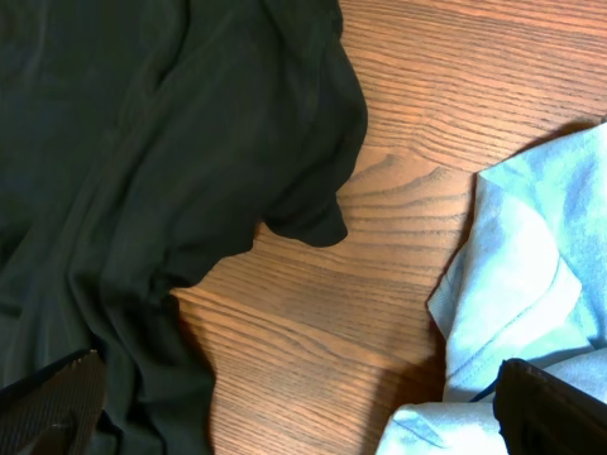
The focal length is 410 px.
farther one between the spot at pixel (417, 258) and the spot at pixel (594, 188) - the spot at pixel (417, 258)
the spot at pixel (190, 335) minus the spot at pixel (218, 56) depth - 5.0 cm
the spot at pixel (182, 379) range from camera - 27.5 cm
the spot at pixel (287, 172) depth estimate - 24.3 cm
